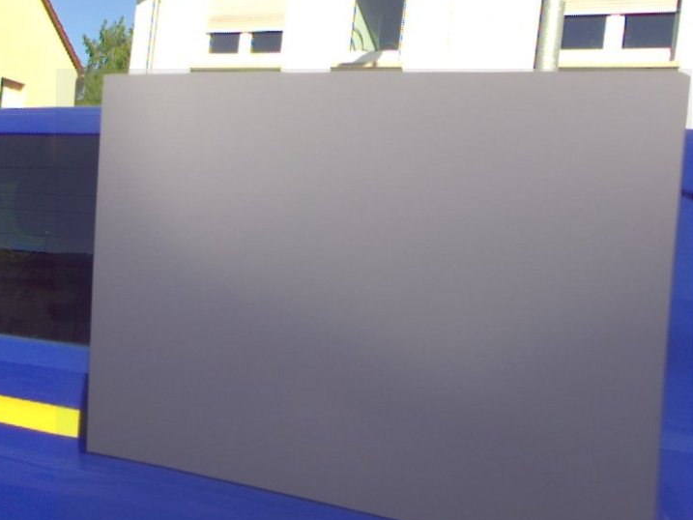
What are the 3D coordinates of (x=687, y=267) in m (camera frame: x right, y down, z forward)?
(0.64, 0.01, 1.82)

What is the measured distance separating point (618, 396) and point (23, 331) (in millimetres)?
1535

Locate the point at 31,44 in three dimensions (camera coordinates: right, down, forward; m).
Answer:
(-8.94, -5.84, 26.89)

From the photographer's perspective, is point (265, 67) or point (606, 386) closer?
point (606, 386)

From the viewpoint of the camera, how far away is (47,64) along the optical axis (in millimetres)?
27509

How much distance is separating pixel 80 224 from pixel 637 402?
56.9 inches

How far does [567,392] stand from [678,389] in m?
0.20

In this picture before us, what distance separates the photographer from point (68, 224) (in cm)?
243

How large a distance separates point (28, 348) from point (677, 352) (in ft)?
5.32

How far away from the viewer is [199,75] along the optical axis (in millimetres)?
14781

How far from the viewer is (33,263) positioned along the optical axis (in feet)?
8.20

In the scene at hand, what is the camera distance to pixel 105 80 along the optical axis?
62.6 metres

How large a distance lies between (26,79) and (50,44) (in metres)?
1.33

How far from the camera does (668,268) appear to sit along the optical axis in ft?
5.97

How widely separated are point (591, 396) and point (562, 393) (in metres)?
0.07

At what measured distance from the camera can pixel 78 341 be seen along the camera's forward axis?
2.39 meters

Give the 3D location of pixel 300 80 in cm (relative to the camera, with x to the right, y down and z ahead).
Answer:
(-69, -249, 1386)

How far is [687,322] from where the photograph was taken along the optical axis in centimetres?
176

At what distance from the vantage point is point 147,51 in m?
15.4
